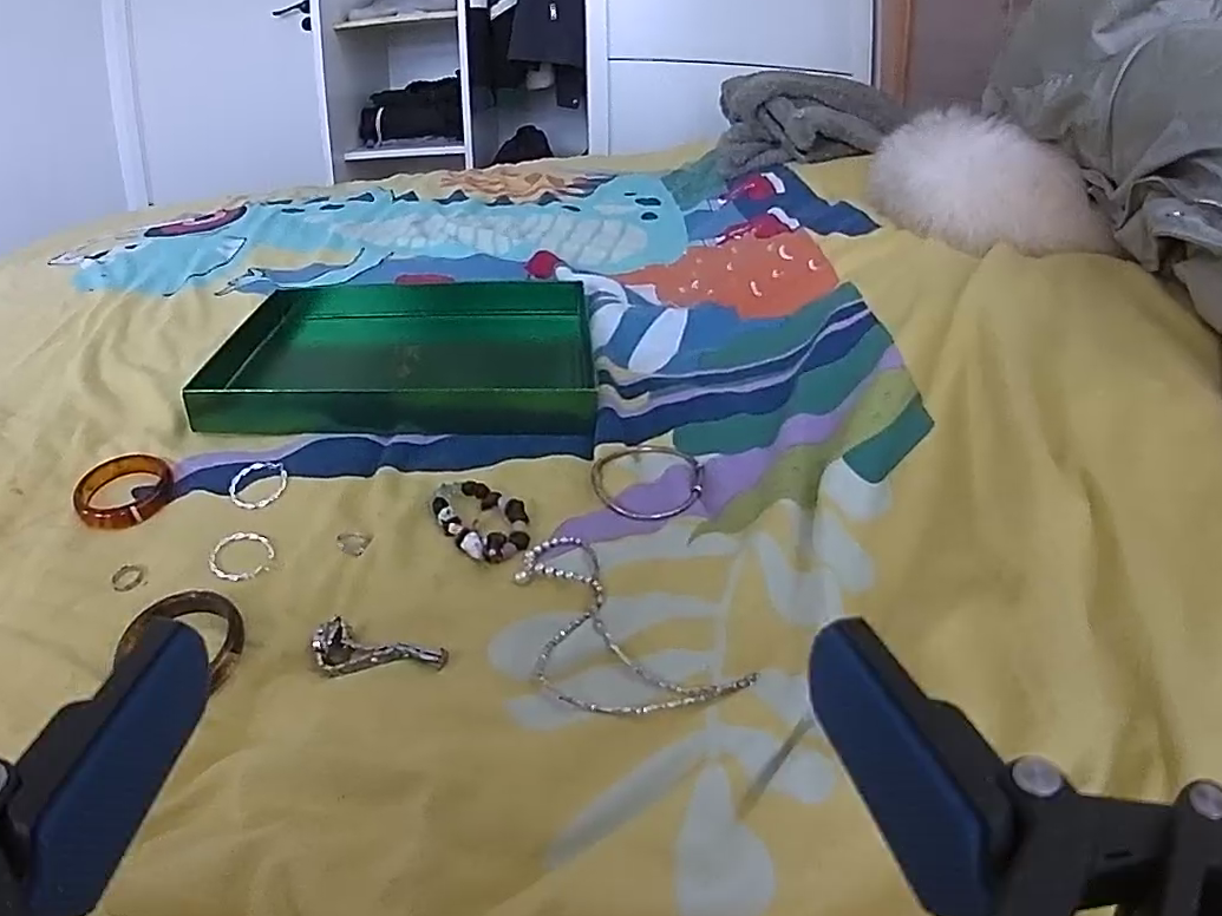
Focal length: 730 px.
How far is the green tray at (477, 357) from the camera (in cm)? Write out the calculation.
Actual size ≈ 31.3 cm
Edges: (214, 353), (591, 360)
Size in pixels = √((591 − 214)² + (360 − 353)²) = 377 px
Depth = focal length × actual size / size in pixels = 730 × 31.3 / 377 = 60.6 cm
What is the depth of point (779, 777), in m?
0.236
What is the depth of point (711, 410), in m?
0.483
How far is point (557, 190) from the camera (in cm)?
113.4
